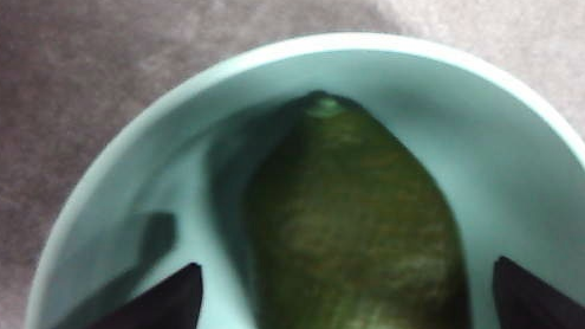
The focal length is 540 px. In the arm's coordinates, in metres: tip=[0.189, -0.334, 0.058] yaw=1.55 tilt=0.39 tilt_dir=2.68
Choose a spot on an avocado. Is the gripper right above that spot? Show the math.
Avocado: pixel (359, 265)
Going straight down, the gripper lands at: (354, 275)
Gap right in the image ≈ -0.002 m
Gap up in the image ≈ 0.006 m
Image right, in the arm's axes = (cos(yaw), sin(yaw)) = (cos(1.55), sin(1.55)) = (0.021, 1.000)
Image up, in the arm's axes = (-sin(yaw), cos(yaw)) = (-1.000, 0.021)
Move = gap right · image right + gap up · image up = -0.002 · (0.021, 1.000) + 0.006 · (-1.000, 0.021) = (-0.006, -0.002) m
Goal = tip + move = (0.189, -0.334) + (-0.006, -0.002) = (0.183, -0.336) m
Distance to move = √((-0.006)² + (-0.002)²) = 0.006 m
Lined up (within 0.02 m)? 0.006 < 0.02, so yes
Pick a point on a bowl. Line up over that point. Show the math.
Bowl: pixel (519, 182)
Going straight down, the gripper lands at: (354, 275)
Gap right in the image ≈ 0.042 m
Gap up in the image ≈ 0.021 m
Image right, in the arm's axes = (cos(yaw), sin(yaw)) = (cos(1.55), sin(1.55)) = (0.021, 1.000)
Image up, in the arm's axes = (-sin(yaw), cos(yaw)) = (-1.000, 0.021)
Move = gap right · image right + gap up · image up = 0.042 · (0.021, 1.000) + 0.021 · (-1.000, 0.021) = (-0.020, 0.042) m
Goal = tip + move = (0.189, -0.334) + (-0.020, 0.042) = (0.169, -0.292) m
Distance to move = √((-0.020)² + 0.042²) = 0.047 m
Already lined up (within 0.02 m)? 0.047 ≥ 0.02, so no
